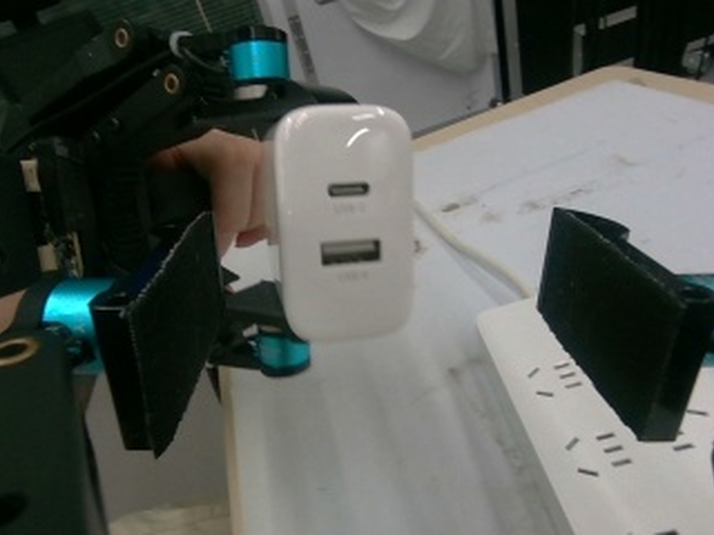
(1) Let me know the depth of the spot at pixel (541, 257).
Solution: Roughly 36.3 centimetres
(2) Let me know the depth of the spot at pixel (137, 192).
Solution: Roughly 16.3 centimetres
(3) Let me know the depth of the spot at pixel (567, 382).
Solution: Roughly 23.8 centimetres
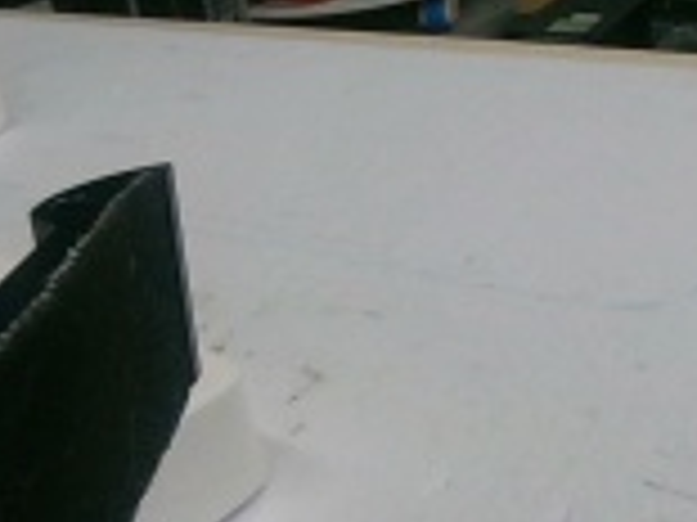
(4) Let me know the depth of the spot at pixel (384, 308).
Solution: Roughly 28.2 centimetres
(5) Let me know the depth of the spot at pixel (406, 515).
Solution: Roughly 20.7 centimetres
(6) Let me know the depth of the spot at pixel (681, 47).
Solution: Roughly 167.6 centimetres
